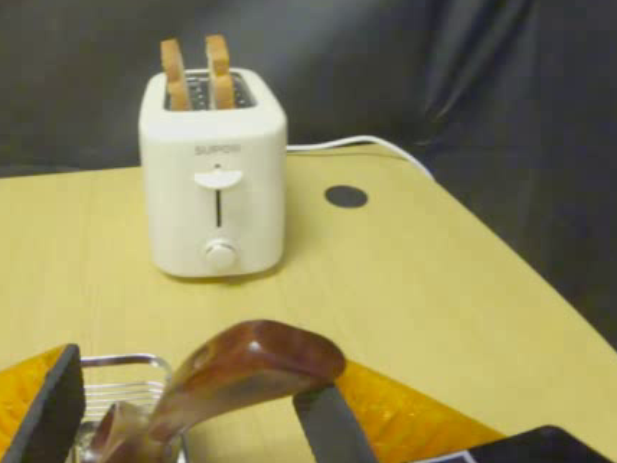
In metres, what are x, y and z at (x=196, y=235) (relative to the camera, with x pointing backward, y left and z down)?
(-0.388, 0.095, 0.005)

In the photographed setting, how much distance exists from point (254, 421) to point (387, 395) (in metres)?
0.205

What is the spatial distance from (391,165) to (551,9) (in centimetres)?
46.9

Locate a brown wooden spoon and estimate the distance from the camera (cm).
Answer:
[231,367], 11.3 cm

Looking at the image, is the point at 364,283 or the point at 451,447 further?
the point at 364,283

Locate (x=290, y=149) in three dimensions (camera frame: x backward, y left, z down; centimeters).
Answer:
(-68.0, 2.5, -13.7)

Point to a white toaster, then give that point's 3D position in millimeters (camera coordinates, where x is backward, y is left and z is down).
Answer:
(214, 193), at (-363, 75, -34)

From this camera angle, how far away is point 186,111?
1.294 feet

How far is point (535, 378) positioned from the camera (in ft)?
1.142

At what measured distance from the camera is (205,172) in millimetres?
350

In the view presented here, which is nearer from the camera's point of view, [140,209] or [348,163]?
[140,209]

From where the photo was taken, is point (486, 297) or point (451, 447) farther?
point (486, 297)

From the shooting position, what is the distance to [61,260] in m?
0.422

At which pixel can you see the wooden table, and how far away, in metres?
(498, 331), 0.399 metres

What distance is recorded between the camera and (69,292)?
1.266 ft

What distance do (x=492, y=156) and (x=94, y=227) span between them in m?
0.683

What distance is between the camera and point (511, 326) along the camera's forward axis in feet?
1.324

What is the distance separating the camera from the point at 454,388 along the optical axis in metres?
0.340

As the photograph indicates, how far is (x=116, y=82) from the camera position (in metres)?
0.602

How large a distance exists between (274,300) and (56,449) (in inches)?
12.41
